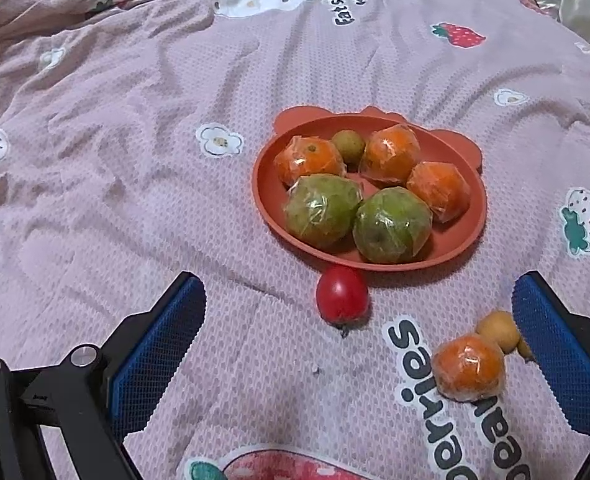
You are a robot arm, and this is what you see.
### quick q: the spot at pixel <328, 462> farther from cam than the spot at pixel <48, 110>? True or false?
false

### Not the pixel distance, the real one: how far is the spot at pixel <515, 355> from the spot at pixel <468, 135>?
approx. 18.2 centimeters

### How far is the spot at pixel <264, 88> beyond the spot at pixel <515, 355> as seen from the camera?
approx. 10.6 centimeters

